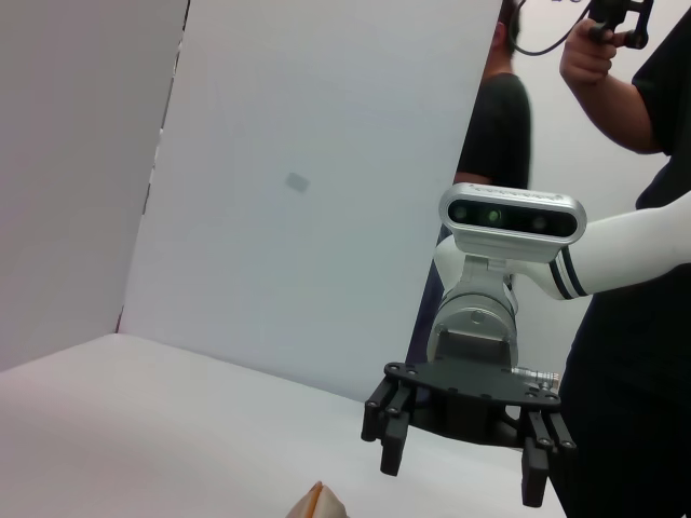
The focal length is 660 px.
The photo places point 276,365 at a depth of 94 cm.
The photo places point 298,473 at a depth of 65 cm.
The photo places point 175,351 at a depth of 94 cm.
